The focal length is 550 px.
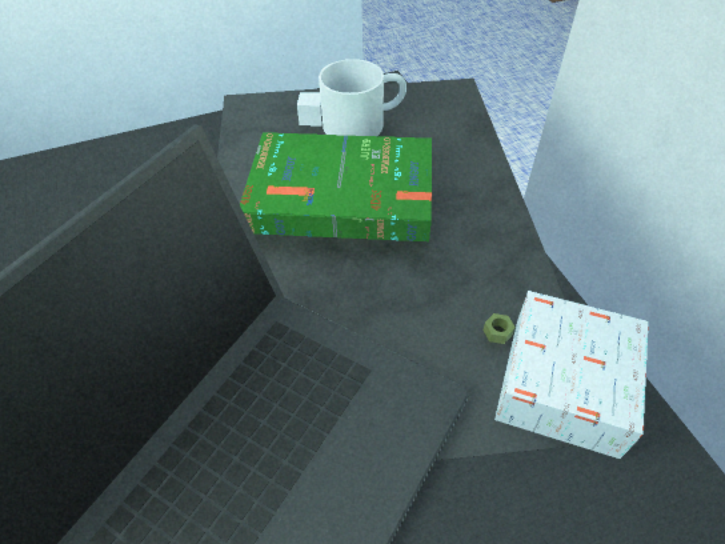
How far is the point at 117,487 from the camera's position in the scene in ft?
1.458

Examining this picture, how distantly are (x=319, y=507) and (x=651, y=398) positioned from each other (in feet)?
1.043

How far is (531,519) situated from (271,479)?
0.702 feet

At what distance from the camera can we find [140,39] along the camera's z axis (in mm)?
881

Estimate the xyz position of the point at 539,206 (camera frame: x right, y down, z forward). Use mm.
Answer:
(389, -145, 1204)

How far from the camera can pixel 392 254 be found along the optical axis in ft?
2.039

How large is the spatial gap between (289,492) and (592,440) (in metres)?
0.257

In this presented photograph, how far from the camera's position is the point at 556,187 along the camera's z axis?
3.692 feet

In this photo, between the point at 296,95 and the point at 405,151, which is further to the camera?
the point at 296,95

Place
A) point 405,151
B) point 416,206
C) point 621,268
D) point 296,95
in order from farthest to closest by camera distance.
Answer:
point 621,268
point 296,95
point 405,151
point 416,206

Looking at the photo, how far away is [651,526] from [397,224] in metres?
0.371

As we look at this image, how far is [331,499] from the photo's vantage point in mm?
435

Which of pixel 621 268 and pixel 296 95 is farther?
pixel 621 268

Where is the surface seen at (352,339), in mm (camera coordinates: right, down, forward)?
(-10, 66, 534)

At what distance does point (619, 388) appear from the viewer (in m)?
0.448

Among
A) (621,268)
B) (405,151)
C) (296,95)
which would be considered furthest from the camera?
(621,268)

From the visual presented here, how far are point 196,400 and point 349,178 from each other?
1.025 feet

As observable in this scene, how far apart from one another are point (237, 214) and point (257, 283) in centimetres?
7.5

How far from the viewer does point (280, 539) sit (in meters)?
0.416

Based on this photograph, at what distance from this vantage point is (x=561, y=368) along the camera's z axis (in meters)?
0.461

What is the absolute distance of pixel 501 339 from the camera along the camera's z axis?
535mm

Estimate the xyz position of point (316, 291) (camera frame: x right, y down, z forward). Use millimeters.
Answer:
(-50, 21, 589)
